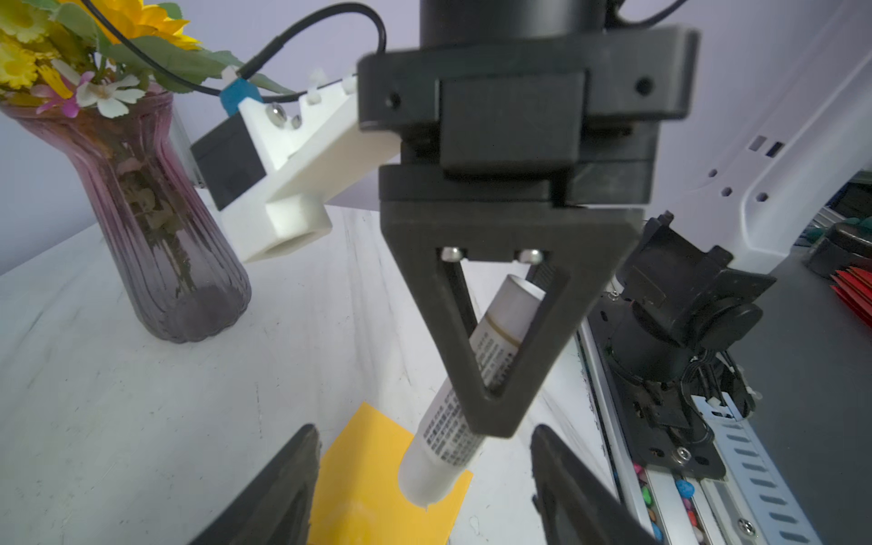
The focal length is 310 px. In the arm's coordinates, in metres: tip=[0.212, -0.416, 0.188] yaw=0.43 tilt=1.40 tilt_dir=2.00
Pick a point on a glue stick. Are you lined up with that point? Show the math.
Glue stick: pixel (443, 447)
Going straight down, the gripper lands at: (426, 493)
Error right in the picture ≈ 0.006 m
Error up in the picture ≈ 0.009 m
Picture right, in the arm's axes = (cos(yaw), sin(yaw)) = (cos(0.43), sin(0.43)) = (0.909, 0.417)
Picture up, in the arm's axes = (-sin(yaw), cos(yaw)) = (-0.417, 0.909)
Move = error right × picture right + error up × picture up = 0.006 × (0.909, 0.417) + 0.009 × (-0.417, 0.909) = (0.002, 0.011) m
Target = tip + move = (0.212, -0.416) + (0.002, 0.011) = (0.214, -0.405) m
Length of the move = √(0.002² + 0.011²) = 0.011 m
Lined up (within 0.02 m)? 0.011 < 0.02, so yes
